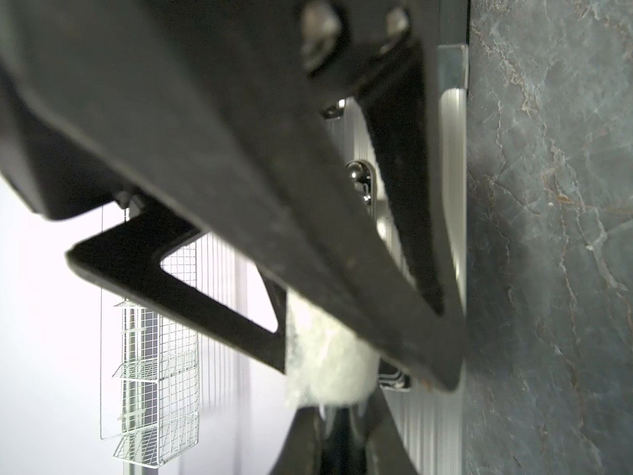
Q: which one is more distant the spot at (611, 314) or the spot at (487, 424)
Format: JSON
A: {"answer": "spot at (487, 424)"}
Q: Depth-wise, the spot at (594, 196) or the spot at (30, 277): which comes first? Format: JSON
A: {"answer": "spot at (594, 196)"}
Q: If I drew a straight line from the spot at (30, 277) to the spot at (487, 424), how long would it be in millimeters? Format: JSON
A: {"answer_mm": 767}
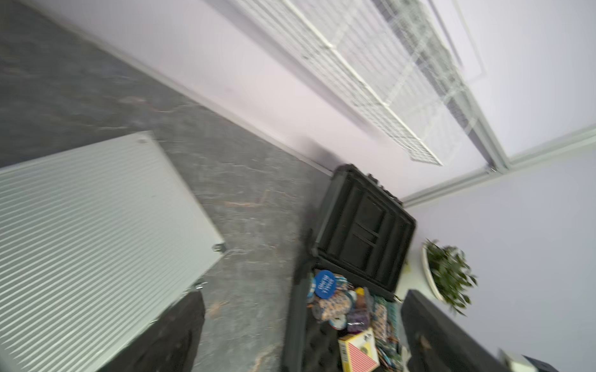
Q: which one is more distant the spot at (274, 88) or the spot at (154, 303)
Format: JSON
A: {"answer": "spot at (274, 88)"}
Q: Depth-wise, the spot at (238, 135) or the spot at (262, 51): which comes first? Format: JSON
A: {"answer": "spot at (262, 51)"}
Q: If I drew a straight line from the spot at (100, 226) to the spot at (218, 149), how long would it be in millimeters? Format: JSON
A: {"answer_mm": 251}
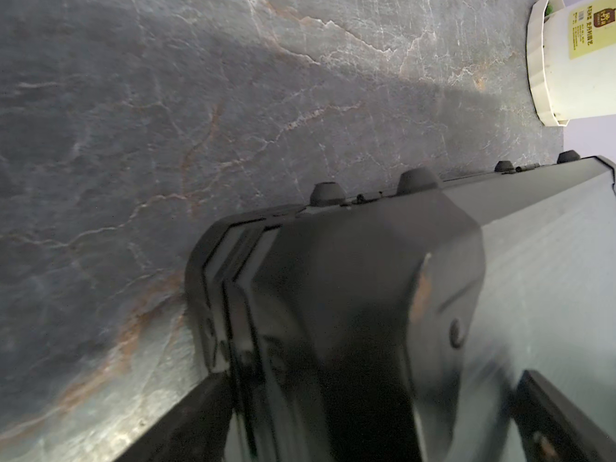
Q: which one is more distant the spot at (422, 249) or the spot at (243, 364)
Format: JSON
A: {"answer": "spot at (243, 364)"}
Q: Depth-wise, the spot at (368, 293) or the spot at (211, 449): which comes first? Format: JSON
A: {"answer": "spot at (368, 293)"}
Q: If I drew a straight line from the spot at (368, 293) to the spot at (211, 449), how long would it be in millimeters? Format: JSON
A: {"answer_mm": 60}
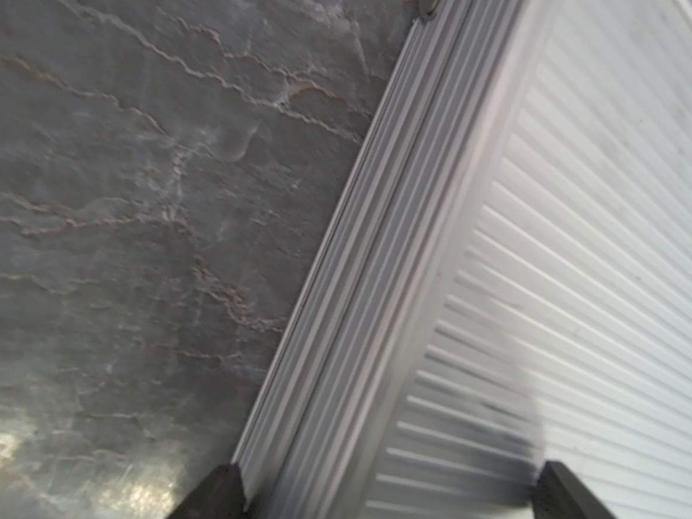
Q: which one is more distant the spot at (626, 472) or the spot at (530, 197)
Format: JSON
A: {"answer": "spot at (626, 472)"}
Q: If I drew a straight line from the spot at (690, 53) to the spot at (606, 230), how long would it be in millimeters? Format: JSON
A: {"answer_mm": 54}
